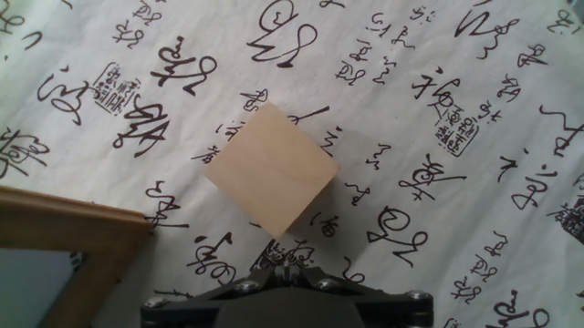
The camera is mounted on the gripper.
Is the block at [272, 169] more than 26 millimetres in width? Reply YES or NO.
YES.
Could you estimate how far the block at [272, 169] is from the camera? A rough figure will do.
246 millimetres.
